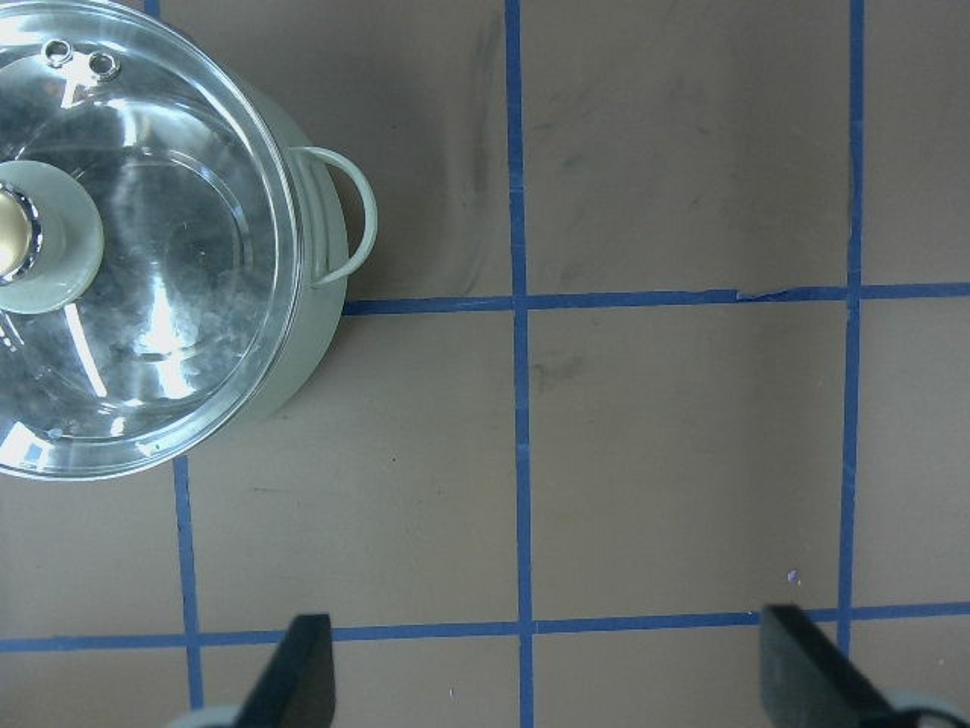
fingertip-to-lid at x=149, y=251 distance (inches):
11.6
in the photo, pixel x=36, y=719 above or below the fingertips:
below
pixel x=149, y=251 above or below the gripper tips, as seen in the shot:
above
